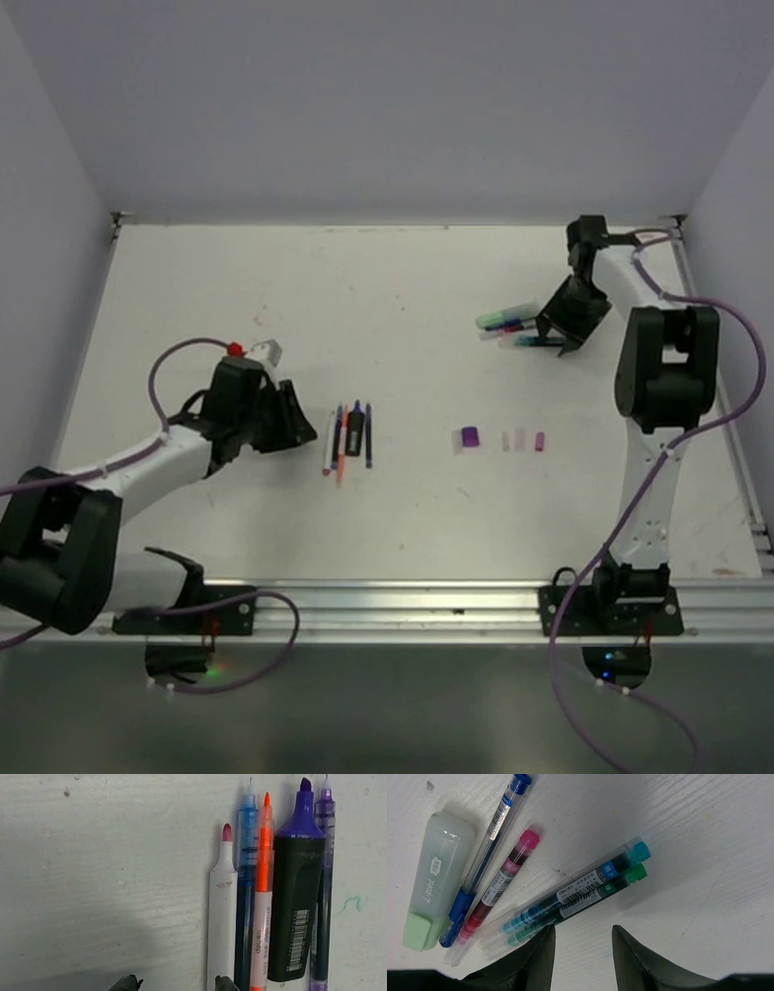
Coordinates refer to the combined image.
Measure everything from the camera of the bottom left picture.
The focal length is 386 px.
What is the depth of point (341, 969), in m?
0.232
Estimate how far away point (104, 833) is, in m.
0.148
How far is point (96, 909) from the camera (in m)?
0.153
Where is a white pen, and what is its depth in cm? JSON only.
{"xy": [221, 948], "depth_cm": 17.9}
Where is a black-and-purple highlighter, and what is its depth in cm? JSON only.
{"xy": [295, 907], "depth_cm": 18.4}
